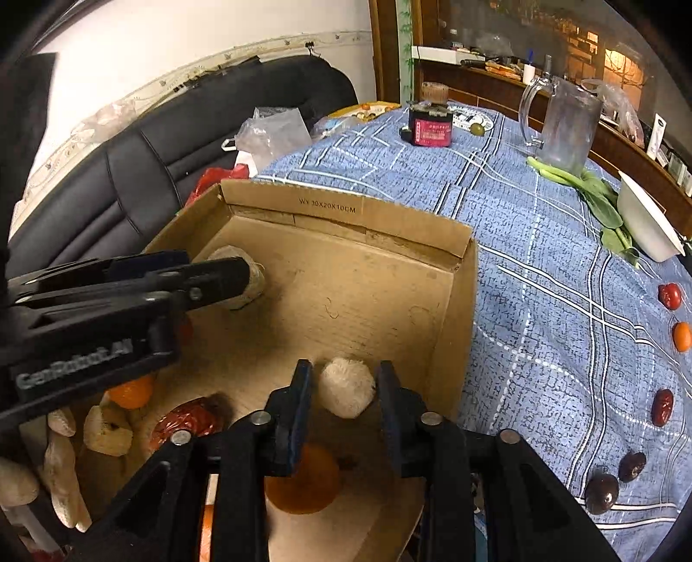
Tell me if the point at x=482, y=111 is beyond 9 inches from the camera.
Yes
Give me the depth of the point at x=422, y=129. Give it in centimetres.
27.1 centimetres
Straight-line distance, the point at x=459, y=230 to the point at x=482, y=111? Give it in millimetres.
468 millimetres
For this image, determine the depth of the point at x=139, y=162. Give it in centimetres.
60.8 centimetres
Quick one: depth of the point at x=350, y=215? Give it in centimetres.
17.0 centimetres
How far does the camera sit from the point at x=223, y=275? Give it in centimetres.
10.5 centimetres
